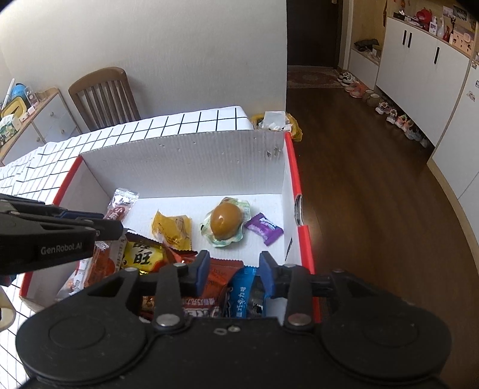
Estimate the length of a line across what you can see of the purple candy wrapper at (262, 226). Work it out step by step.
Real size ≈ 4.2 cm
Opposite edges: (252, 217), (276, 239)
Apparent size = √((276 - 252)² + (239 - 217)²) = 33 px
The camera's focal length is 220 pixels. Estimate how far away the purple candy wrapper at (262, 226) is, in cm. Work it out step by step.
Depth = focal length × real size / apparent size = 220 × 4.2 / 33 = 28.0 cm
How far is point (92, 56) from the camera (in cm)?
77.0
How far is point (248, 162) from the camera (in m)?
0.26
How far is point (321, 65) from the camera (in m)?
2.24
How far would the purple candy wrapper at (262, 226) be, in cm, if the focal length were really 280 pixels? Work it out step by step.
Depth = focal length × real size / apparent size = 280 × 4.2 / 33 = 35.6 cm
